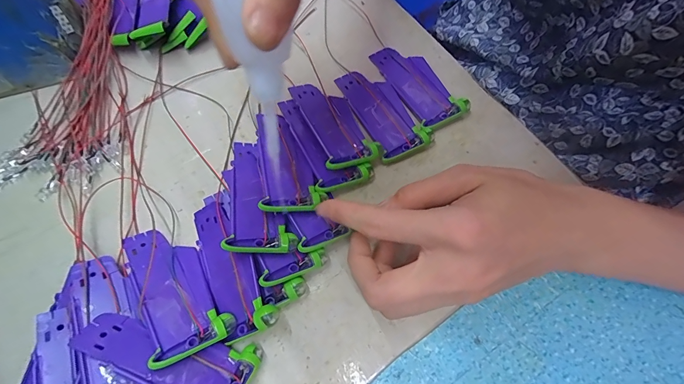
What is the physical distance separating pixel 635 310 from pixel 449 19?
15.82 inches

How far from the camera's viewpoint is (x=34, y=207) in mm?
232

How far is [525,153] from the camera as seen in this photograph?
0.25 m

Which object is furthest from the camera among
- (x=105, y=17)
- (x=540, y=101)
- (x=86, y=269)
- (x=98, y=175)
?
(x=540, y=101)

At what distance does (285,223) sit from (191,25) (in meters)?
0.20

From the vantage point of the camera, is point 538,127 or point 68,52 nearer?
point 68,52

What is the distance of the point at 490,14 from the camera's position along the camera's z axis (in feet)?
1.31

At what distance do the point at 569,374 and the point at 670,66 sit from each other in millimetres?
211

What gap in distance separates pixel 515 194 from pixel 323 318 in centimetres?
13.2

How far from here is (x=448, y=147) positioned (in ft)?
0.83

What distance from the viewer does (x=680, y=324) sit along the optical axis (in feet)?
0.65

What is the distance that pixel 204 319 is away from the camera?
0.625 feet

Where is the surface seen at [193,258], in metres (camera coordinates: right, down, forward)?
(-0.096, 0.043, 0.214)

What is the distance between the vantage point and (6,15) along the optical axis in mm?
225

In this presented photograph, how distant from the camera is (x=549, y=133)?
37.3 cm

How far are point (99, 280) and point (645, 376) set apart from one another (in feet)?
1.06

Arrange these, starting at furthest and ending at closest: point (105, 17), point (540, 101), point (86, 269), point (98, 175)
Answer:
point (540, 101), point (105, 17), point (98, 175), point (86, 269)

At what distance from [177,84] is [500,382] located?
0.31m

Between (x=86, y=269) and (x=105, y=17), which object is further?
(x=105, y=17)

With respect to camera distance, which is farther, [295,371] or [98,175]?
[98,175]

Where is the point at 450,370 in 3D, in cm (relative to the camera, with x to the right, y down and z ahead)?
(6.3, 10.4, 19.2)

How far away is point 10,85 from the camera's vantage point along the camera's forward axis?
262 millimetres

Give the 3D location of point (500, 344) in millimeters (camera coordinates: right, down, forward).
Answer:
(95, 91, 198)
